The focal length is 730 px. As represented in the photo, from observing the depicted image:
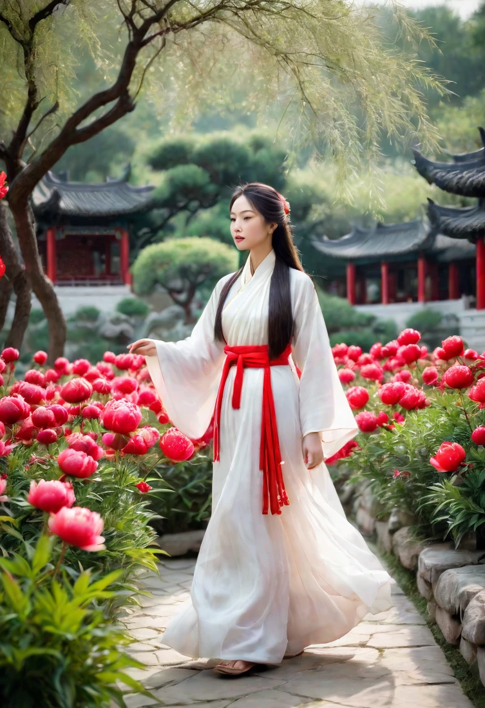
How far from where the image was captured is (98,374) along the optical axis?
4465 mm

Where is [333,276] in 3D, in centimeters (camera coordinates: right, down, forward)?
(269, -229, 2144)

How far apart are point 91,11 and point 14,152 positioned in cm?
130

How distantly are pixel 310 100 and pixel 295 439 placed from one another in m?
3.01

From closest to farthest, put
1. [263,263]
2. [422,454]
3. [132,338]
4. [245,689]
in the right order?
1. [245,689]
2. [263,263]
3. [422,454]
4. [132,338]

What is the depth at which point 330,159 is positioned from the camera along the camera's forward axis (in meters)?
5.40

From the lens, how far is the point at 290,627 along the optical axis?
2955 millimetres

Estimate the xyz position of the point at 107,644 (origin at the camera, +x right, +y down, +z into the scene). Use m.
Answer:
(-0.34, 0.74, 1.84)

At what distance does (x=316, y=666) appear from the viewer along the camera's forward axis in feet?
9.43

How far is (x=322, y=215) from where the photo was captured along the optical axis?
20.4 metres

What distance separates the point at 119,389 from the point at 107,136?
22762 millimetres

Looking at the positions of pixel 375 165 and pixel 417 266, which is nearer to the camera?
pixel 375 165

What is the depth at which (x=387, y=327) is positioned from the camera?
720 inches

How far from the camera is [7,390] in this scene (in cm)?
471

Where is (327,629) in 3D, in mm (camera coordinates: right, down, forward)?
(344, 1114, 2937)

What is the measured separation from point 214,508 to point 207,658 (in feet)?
1.91

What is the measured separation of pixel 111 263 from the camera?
20482 mm

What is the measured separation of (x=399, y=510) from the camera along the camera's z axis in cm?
428

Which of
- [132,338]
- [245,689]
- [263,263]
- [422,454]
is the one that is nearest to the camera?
[245,689]

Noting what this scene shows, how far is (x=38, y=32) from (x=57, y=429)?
2.79 m

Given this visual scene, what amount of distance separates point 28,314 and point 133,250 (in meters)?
14.4

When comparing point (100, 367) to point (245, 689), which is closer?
point (245, 689)

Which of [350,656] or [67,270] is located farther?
[67,270]
